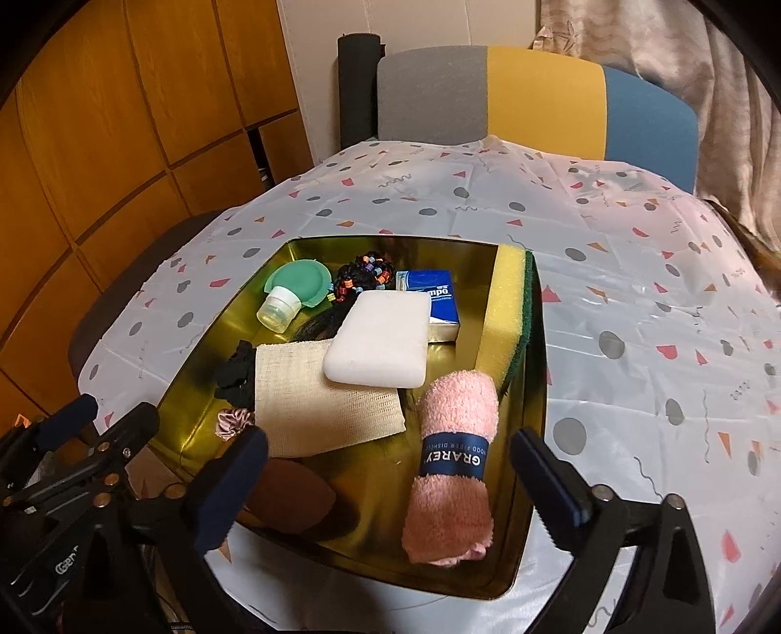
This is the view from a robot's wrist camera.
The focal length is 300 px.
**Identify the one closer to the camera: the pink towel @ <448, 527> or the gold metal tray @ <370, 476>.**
The pink towel

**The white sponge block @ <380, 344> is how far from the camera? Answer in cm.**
About 17.2 centimeters

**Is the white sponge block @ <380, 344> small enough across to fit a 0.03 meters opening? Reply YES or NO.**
NO

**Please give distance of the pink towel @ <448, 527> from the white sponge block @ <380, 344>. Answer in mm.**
About 107 millimeters

